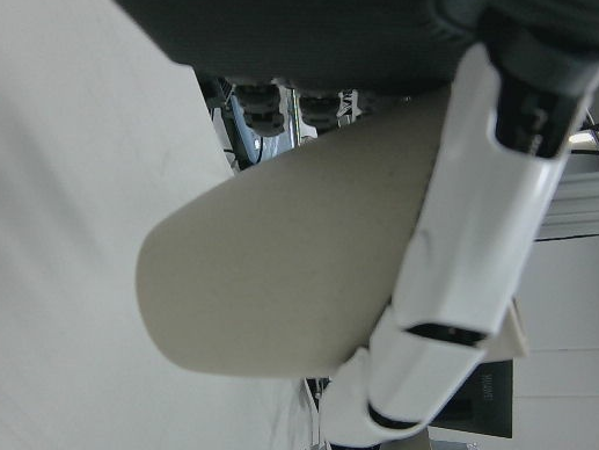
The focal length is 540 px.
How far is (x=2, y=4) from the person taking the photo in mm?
337

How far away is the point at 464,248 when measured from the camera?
101 millimetres

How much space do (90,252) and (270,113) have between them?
0.255 metres

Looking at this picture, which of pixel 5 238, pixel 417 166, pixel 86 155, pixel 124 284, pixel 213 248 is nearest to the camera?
pixel 417 166

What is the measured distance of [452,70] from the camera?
111 millimetres

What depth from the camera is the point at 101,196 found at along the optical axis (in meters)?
0.414

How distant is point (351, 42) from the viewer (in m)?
0.103

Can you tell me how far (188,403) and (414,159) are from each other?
17.64 inches

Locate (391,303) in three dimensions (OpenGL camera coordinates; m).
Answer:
(0.021, -0.018, -0.124)

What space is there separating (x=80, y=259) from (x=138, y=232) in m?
0.076

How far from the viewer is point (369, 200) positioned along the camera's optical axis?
129mm

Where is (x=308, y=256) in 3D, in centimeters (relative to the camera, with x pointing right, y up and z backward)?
(0.2, -0.8, -13.3)

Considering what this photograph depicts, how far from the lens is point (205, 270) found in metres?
0.146

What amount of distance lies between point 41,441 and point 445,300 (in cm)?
32.4

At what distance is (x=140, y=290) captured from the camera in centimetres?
15.8

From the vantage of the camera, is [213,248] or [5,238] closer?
[213,248]

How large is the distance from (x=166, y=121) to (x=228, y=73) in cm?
41.6

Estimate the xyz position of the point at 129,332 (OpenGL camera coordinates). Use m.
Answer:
(-0.136, -0.086, -0.434)

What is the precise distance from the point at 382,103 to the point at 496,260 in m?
0.063

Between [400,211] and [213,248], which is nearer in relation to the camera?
[400,211]

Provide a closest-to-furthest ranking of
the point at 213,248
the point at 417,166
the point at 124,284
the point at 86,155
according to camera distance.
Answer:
1. the point at 417,166
2. the point at 213,248
3. the point at 86,155
4. the point at 124,284

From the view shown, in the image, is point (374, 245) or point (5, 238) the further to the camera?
point (5, 238)

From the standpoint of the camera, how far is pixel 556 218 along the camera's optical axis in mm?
594
